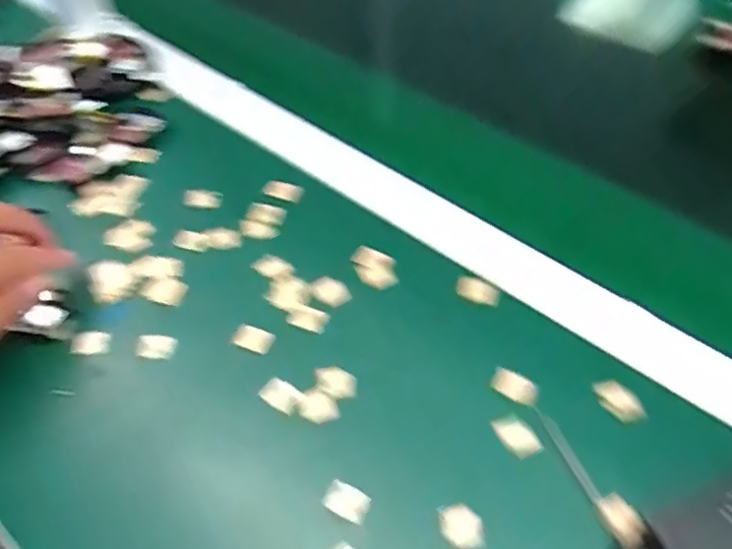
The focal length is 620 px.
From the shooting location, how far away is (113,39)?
1.842ft

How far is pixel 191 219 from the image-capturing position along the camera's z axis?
460 millimetres

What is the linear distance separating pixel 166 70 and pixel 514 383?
40.4 centimetres

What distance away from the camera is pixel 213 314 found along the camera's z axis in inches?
15.94

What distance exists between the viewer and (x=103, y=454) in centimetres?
36.8

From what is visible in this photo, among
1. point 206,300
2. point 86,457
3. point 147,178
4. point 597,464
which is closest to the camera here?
point 597,464

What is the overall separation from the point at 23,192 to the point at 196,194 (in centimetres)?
13.7

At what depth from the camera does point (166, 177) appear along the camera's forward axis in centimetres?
48.6

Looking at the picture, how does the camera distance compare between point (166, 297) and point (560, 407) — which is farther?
point (166, 297)

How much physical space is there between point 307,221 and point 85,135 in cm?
20.8

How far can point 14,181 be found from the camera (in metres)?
0.486

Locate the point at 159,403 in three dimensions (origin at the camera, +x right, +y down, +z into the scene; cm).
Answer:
(-12.6, 7.9, 37.8)

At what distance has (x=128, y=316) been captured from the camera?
407 mm

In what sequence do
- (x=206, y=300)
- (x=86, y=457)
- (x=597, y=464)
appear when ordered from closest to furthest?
(x=597, y=464) → (x=86, y=457) → (x=206, y=300)

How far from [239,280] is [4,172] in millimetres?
225

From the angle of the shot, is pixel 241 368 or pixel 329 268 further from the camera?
pixel 329 268

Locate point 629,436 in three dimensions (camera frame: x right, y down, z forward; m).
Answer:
(0.145, 0.089, 0.341)

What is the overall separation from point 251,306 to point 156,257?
8.5 centimetres

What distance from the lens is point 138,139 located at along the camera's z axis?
505 mm

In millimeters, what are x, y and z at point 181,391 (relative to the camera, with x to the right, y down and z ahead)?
(-113, 72, 380)

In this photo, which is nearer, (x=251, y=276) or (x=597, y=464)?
(x=597, y=464)

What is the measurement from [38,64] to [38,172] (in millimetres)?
101

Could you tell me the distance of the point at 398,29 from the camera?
1048mm
